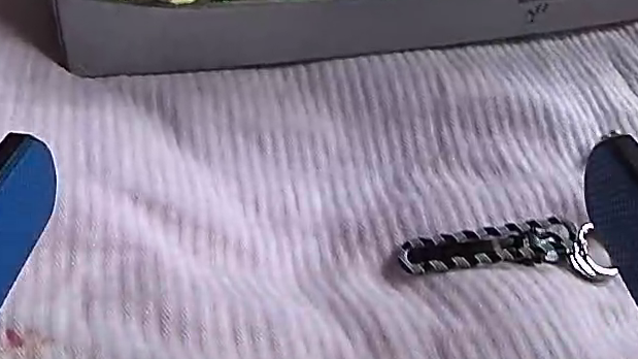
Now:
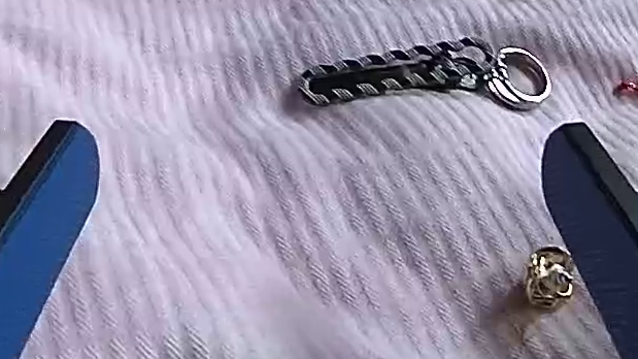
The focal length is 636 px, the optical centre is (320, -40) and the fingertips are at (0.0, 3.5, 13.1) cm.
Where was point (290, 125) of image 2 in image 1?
[388, 292]
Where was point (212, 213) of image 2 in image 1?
out of view
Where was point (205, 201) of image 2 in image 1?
out of view
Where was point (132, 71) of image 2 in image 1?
[247, 236]
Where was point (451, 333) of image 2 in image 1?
out of view
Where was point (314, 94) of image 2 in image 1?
[412, 264]
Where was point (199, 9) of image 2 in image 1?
[310, 178]
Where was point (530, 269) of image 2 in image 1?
out of view
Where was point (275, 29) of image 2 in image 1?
[379, 200]
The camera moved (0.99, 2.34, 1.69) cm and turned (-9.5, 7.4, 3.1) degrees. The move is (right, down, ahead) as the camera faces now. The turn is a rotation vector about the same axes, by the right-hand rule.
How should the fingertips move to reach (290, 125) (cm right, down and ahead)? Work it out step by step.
In image 1: (388, 292)
Lens distortion: too large to triangulate
Estimated depth ≈ 16.6 cm
Right of the camera = (x − centre x) × depth ÷ focal length = (290 − 320) × 16.6 ÷ 636 = -0.8 cm
Down from the camera = (y − centre y) × depth ÷ focal length = (125 − (-40)) × 16.6 ÷ 636 = 4.3 cm
Offset = (right, down, depth) − fingertips = (-0.8, 4.3, 16.6) − (0.0, 3.5, 13.1) = (-0.8, 0.8, 3.5) cm
Between the fingers? no
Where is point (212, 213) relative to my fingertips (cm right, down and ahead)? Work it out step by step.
In image 1: out of view, so can't triangulate
Estimated depth ≈ 13.3 cm
Right of the camera ≈ -2.4 cm
Down from the camera ≈ 5.6 cm
Offset = (right, down, depth) − fingertips = (-2.4, 5.6, 13.3) − (0.0, 3.5, 13.1) = (-2.4, 2.1, 0.2) cm
Between the fingers? no
